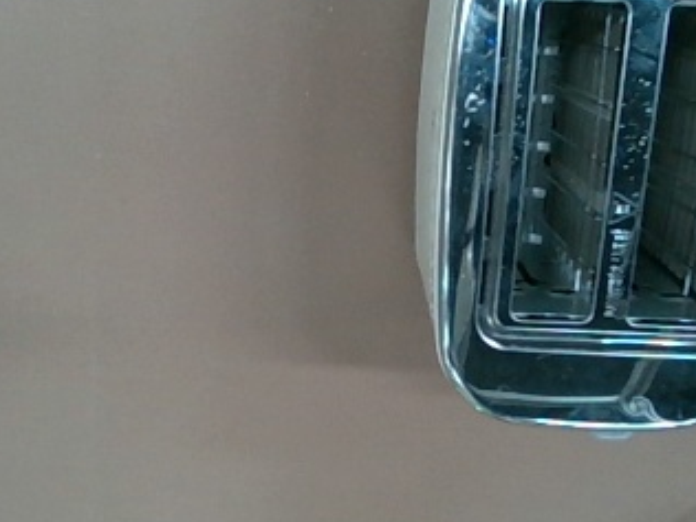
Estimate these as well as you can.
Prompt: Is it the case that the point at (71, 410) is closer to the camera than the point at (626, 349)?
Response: No.

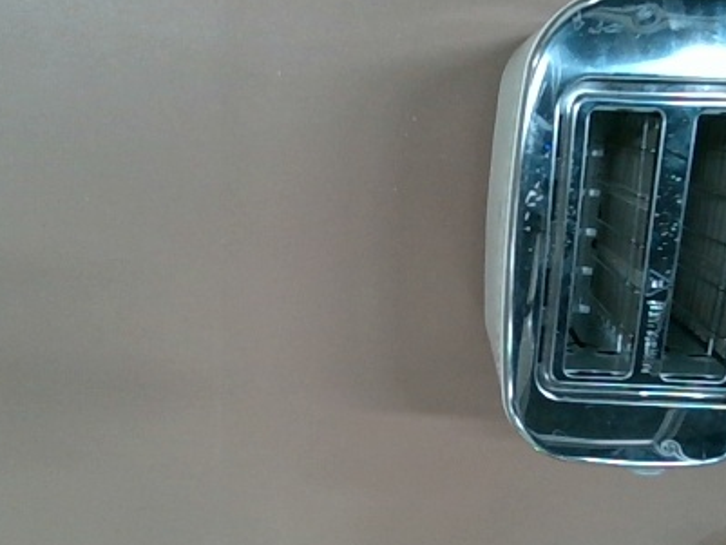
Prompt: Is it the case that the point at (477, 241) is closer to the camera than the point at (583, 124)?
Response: No.

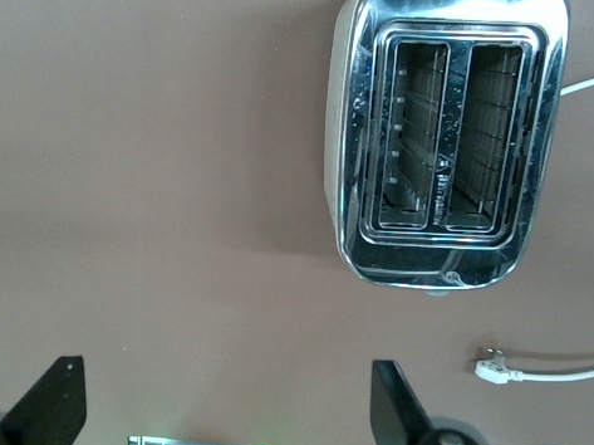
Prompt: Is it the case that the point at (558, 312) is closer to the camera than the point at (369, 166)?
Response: No.

